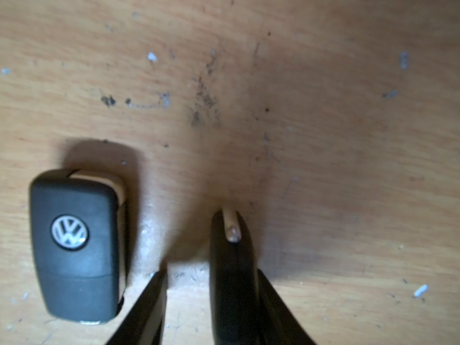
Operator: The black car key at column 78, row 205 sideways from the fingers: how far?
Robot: About 0.044 metres left.
